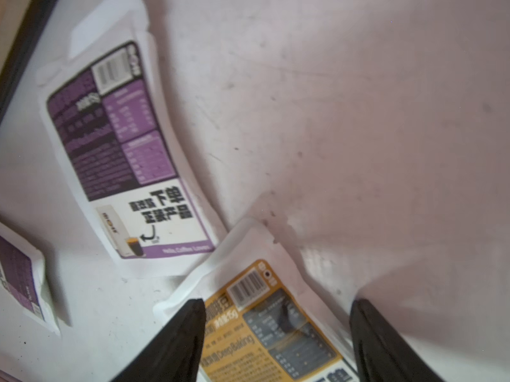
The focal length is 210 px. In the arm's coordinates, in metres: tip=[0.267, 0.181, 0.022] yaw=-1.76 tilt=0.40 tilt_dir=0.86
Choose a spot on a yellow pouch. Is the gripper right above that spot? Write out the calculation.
Yellow pouch: at (271, 333)
Where the gripper would land: (291, 297)
Error right in the image ≈ -0.009 m
Error up in the image ≈ -0.022 m
Image right, in the arm's axes = (cos(yaw), sin(yaw)) = (cos(-1.76), sin(-1.76)) = (-0.188, -0.982)
Image up, in the arm's axes = (-sin(yaw), cos(yaw)) = (0.982, -0.188)
Move = error right × image right + error up × image up = -0.009 × (-0.188, -0.982) + (-0.022) × (0.982, -0.188) = (-0.020, 0.013) m
New position = tip + move = (0.267, 0.181) + (-0.020, 0.013) = (0.247, 0.194) m
Length of the move = √((-0.020)² + 0.013²) = 0.024 m
Lined up (within 0.02 m)? 0.024 ≥ 0.02, so no
